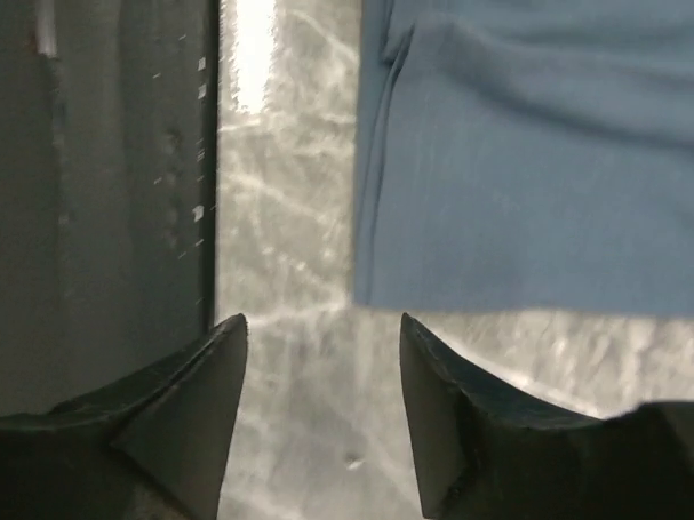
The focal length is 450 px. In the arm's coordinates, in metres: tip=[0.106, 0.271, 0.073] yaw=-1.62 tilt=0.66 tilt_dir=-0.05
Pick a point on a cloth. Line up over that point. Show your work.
Cloth: pixel (525, 137)
Where the gripper would land: (328, 280)
Gap right in the image: about 0.088 m
Gap up in the image: about 0.064 m
Image right, in the arm's axes = (cos(yaw), sin(yaw)) = (cos(-1.62), sin(-1.62)) = (-0.049, -0.999)
Image up, in the arm's axes = (-sin(yaw), cos(yaw)) = (0.999, -0.049)
Move = gap right * image right + gap up * image up = 0.088 * (-0.049, -0.999) + 0.064 * (0.999, -0.049) = (0.060, -0.091) m
Target = tip + move = (0.106, 0.271) + (0.060, -0.091) = (0.166, 0.180) m
Length of the move = sqrt(0.060^2 + (-0.091)^2) = 0.109 m
Already lined up (within 0.02 m)? 0.109 >= 0.02, so no
